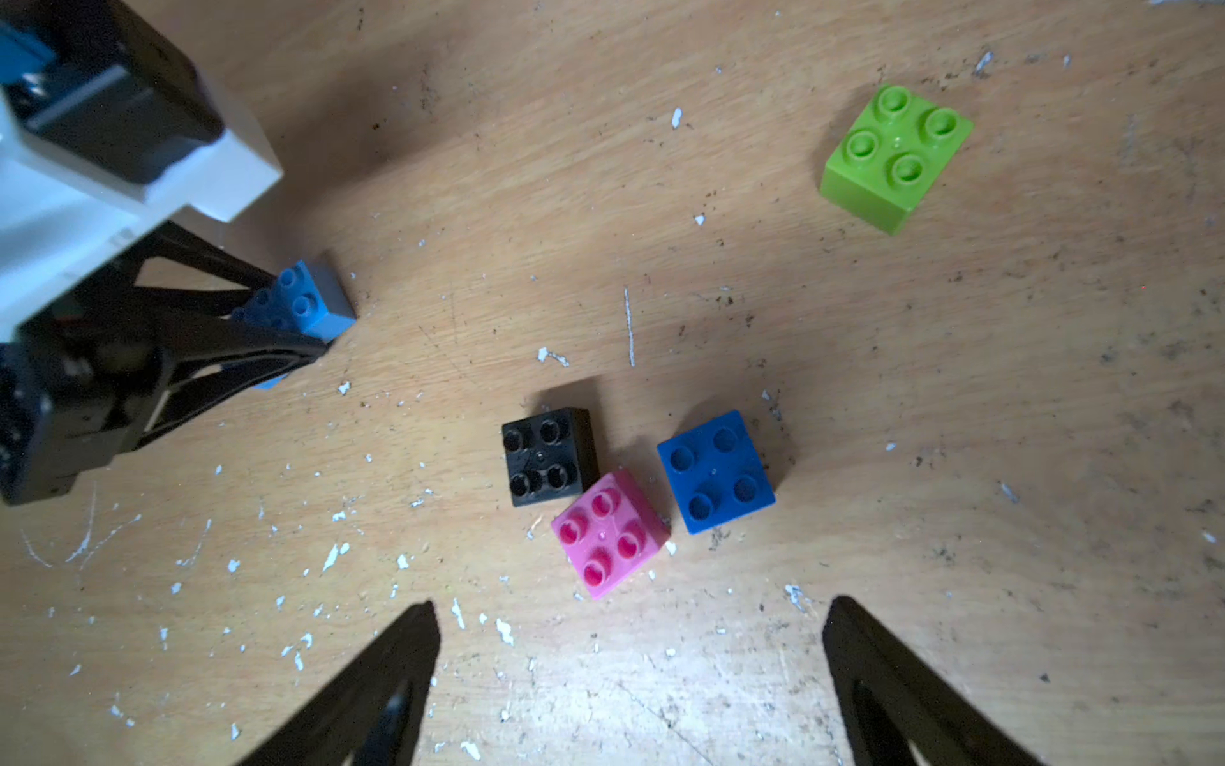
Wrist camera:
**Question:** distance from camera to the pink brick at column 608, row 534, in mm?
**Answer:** About 157 millimeters.

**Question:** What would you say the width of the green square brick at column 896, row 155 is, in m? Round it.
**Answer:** About 0.03 meters.

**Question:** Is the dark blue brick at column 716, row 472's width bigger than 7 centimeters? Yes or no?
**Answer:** No.

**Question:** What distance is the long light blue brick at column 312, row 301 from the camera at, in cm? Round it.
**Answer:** About 21 centimeters.

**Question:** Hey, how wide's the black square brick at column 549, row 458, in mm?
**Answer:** About 35 millimeters.

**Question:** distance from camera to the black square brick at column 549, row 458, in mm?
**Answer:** About 167 millimeters.

